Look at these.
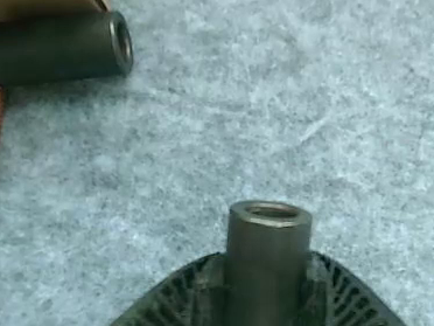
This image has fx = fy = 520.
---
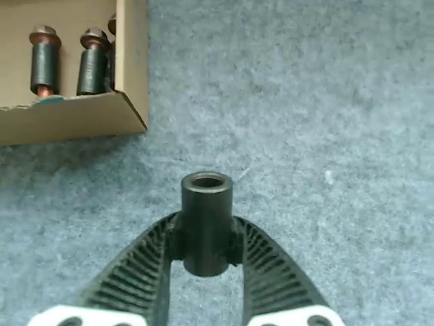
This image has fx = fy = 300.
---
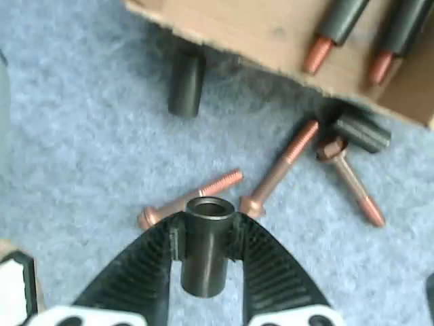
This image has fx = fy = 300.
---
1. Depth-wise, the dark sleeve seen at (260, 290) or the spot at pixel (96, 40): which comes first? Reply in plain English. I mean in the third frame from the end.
That would be the dark sleeve seen at (260, 290).
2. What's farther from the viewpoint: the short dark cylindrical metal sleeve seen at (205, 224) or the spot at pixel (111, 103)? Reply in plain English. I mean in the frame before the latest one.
It's the spot at pixel (111, 103).
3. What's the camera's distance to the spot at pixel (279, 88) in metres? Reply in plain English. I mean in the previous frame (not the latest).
About 0.221 m.
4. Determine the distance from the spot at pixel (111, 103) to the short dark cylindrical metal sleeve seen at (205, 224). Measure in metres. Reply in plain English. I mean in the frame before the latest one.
Just about 0.107 m.
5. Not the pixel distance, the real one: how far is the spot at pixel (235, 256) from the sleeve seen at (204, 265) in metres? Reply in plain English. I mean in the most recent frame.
Close to 0.012 m.
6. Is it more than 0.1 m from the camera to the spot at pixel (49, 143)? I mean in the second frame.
Yes.
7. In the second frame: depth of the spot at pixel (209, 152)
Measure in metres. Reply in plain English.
Depth: 0.208 m.
